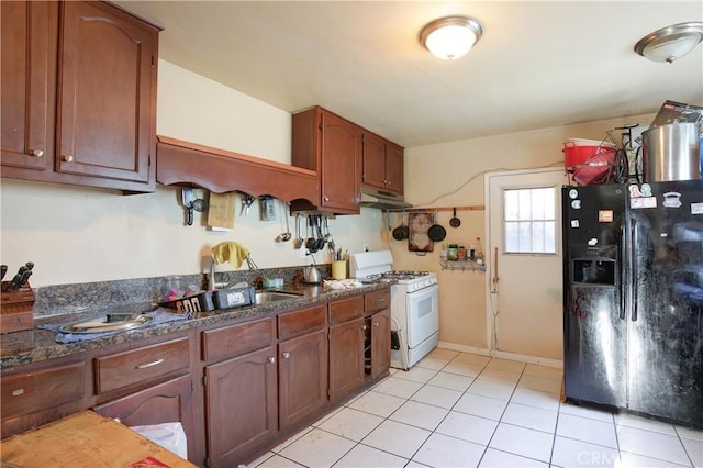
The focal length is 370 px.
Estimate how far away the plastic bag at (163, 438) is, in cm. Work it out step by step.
Endpoints: (131, 427), (187, 458)
Actual size ≈ 24.5 cm
Apparent size = √((187 - 131)² + (458 - 427)²) = 64 px
Distance = focal length × actual size / apparent size = 370 × 24.5 / 64 = 141.6 cm
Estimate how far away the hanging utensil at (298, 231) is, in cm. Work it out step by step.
Endpoints: (299, 213), (297, 249)
Actual size ≈ 30.4 cm
Apparent size = √((299 - 297)² + (249 - 213)²) = 36 px
Distance = focal length × actual size / apparent size = 370 × 30.4 / 36 = 312.4 cm
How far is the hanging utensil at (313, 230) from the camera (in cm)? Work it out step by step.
Endpoints: (314, 214), (312, 254)
Actual size ≈ 35.4 cm
Apparent size = √((314 - 312)² + (254 - 214)²) = 40 px
Distance = focal length × actual size / apparent size = 370 × 35.4 / 40 = 327.4 cm
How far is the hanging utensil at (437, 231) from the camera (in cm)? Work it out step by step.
Endpoints: (435, 222), (435, 242)
Actual size ≈ 22.2 cm
Apparent size = 242 - 222 = 20 px
Distance = focal length × actual size / apparent size = 370 × 22.2 / 20 = 410.7 cm
